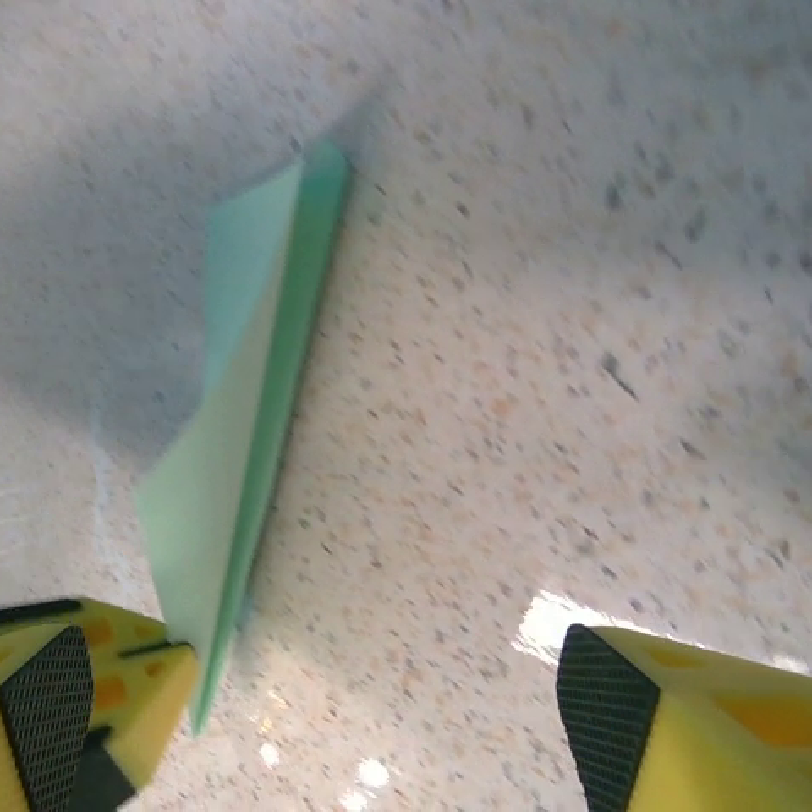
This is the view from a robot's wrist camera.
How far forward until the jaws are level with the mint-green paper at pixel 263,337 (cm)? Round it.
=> 13 centimetres
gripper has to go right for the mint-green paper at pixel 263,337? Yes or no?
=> no
